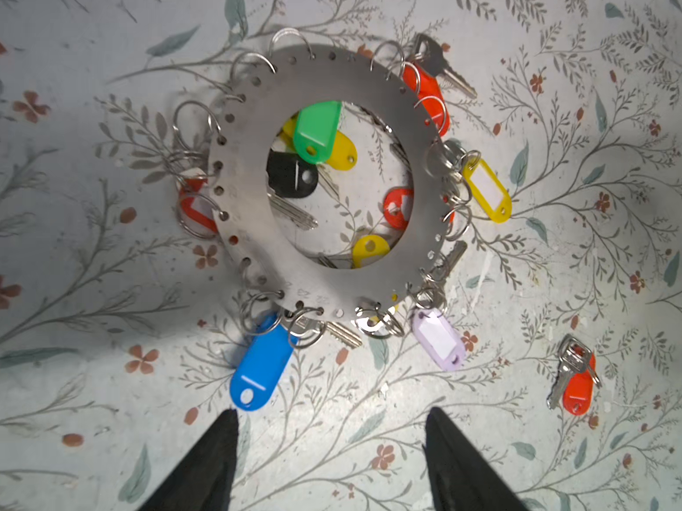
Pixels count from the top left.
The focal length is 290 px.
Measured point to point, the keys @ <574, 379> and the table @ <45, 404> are 32.8cm apart.
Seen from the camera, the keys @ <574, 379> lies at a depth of 23.1cm.
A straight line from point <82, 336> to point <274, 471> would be 11.6cm long.
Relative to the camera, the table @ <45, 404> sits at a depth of 12.5cm.
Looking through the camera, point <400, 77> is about 18.0cm away.
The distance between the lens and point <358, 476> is 17.6cm.
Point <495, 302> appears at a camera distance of 21.0cm.
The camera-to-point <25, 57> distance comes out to 12.2cm.
